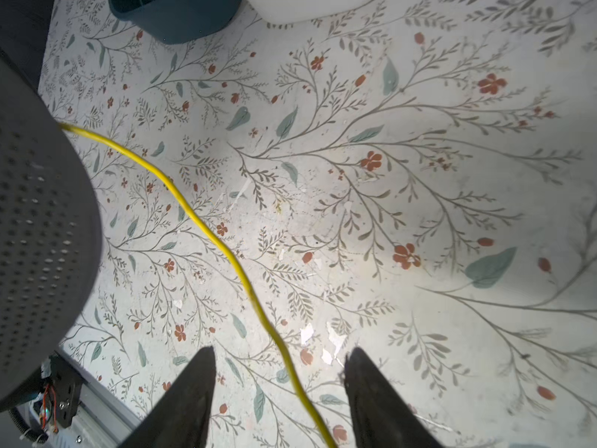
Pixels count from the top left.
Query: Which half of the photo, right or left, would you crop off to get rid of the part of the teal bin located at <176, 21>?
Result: left
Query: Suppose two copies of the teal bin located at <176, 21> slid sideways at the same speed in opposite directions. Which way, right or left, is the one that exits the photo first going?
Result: left
